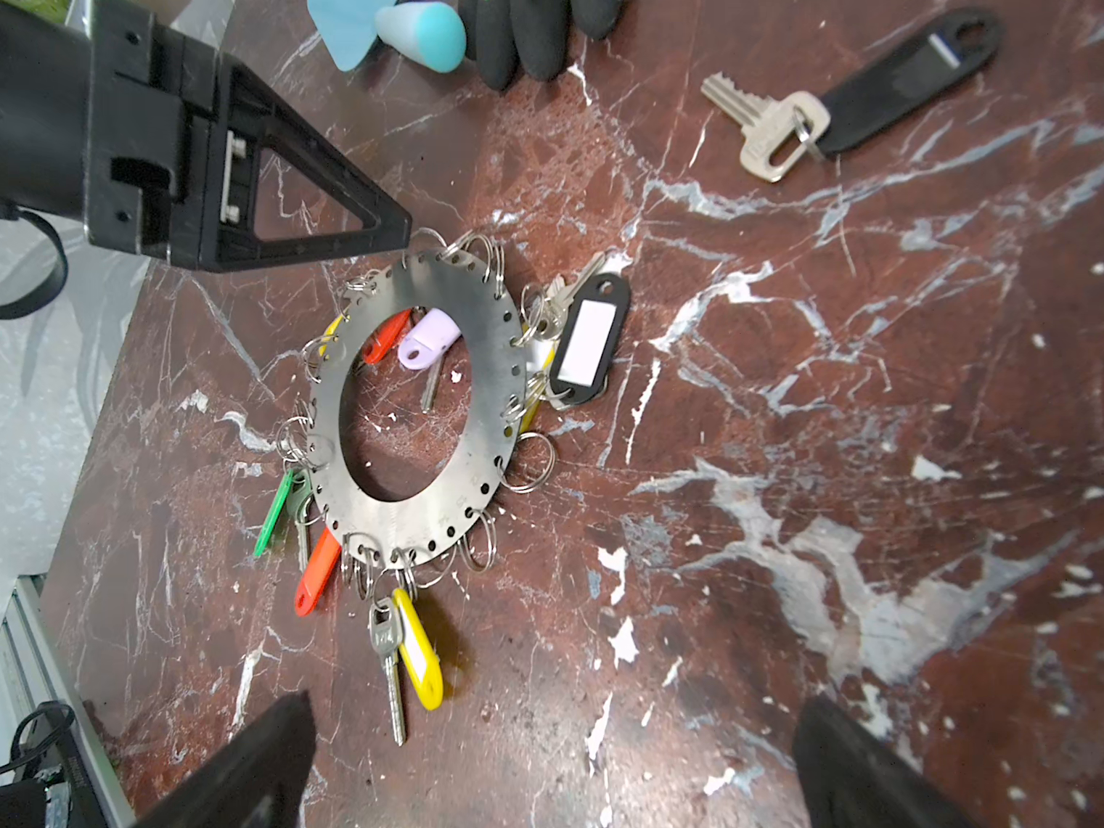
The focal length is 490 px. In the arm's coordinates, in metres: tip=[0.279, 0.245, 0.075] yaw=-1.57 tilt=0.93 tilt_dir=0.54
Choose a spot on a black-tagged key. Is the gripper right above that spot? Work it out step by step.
Black-tagged key: at (770, 132)
Where the gripper would land: (666, 673)
Offset right in the image ≈ 0.051 m
Offset up in the image ≈ 0.156 m
Image right, in the arm's axes = (cos(yaw), sin(yaw)) = (cos(-1.57), sin(-1.57)) = (0.001, -1.000)
Image up, in the arm's axes = (-sin(yaw), cos(yaw)) = (1.000, 0.001)
Move = offset right * image right + offset up * image up = 0.051 * (0.001, -1.000) + 0.156 * (1.000, 0.001) = (0.156, -0.051) m
Goal = tip + move = (0.279, 0.245) + (0.156, -0.051) = (0.435, 0.194) m
Length of the move = sqrt(0.156^2 + (-0.051)^2) = 0.164 m
Lined up (within 0.02 m)? 0.164 >= 0.02, so no
